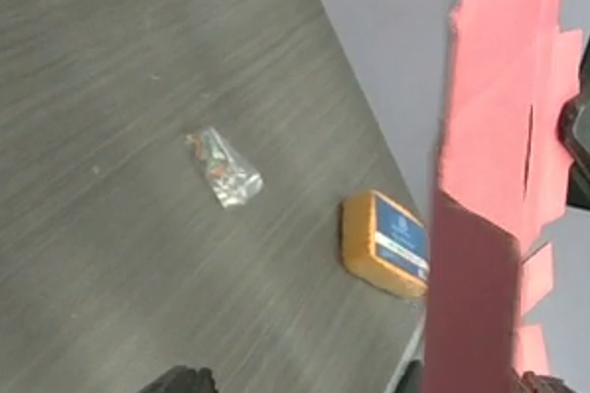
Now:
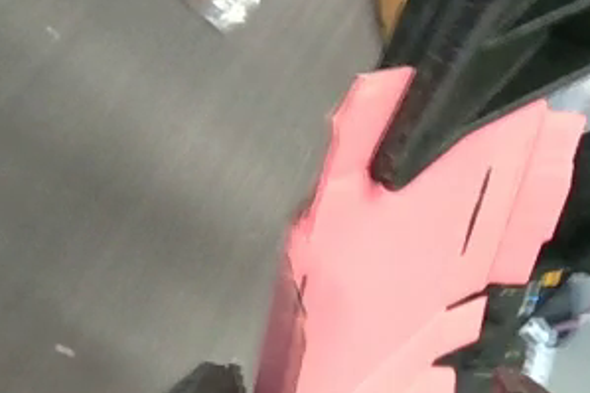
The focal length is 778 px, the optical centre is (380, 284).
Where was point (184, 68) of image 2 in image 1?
[190, 231]
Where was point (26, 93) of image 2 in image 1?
[63, 219]
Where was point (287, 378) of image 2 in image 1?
moved
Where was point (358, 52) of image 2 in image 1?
[321, 254]
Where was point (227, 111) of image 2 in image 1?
[215, 278]
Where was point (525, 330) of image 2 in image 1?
out of view
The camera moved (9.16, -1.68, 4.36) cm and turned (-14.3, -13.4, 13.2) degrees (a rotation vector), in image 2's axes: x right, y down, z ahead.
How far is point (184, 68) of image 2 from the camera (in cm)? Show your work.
Match in image 1: (190, 231)
Lens distortion: small
With the camera's turn undone = (190, 231) rotated by (14.3, 13.4, -13.2) degrees = (341, 59)
Disparity in x = 341 - 184 = 157 px
Pixels from centre = 341 - 380 = -39 px
Depth = (focal length * move right - pixels from centre * move ahead) / disparity = (778 * 9.16 - (-39) * 4.36) / 157 = (7126.48 - (-170.04)) / 157 = 7296.52 / 157 = 46.5 cm
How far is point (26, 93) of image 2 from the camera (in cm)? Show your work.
Match in image 1: (63, 219)
Lens distortion: small
With the camera's turn undone = (63, 219) rotated by (14.3, 13.4, -13.2) degrees = (223, 81)
Disparity in x = 223 - 26 = 197 px
Pixels from centre = 223 - 380 = -157 px
Depth = (focal length * move right - pixels from centre * move ahead) / disparity = (778 * 9.16 - (-157) * 4.36) / 197 = (7126.48 - (-684.52)) / 197 = 7811 / 197 = 39.6 cm
